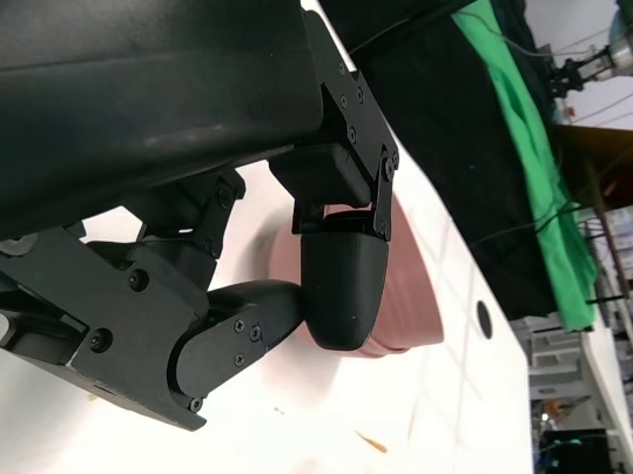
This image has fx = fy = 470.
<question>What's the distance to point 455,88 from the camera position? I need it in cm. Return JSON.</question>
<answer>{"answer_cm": 79.9}</answer>
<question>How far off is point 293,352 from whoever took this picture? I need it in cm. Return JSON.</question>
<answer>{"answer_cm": 31.5}</answer>
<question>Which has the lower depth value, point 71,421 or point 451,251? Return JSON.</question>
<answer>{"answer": "point 71,421"}</answer>
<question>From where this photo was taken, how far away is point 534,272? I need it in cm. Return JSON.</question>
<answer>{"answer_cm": 101.5}</answer>
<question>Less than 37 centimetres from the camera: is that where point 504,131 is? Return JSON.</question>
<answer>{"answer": false}</answer>
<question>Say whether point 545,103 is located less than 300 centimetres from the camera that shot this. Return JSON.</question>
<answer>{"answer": true}</answer>
